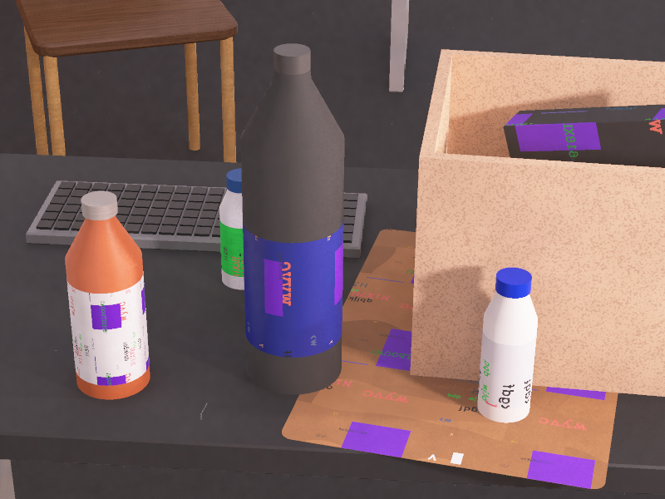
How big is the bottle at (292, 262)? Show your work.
Real span: about 31.7 cm
Endpoints: (292, 43), (292, 394)
Span in pixels = 394 - 43 = 351 px
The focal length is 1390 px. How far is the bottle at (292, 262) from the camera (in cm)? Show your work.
Depth = focal length * real span / span in pixels = 1390 * 31.7 / 351 = 125.5 cm
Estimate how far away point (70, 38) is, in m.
2.917
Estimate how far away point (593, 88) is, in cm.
138.6
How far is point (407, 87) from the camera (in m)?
3.906
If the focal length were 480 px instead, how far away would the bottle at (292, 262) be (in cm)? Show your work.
Depth = focal length * real span / span in pixels = 480 * 31.7 / 351 = 43.4 cm
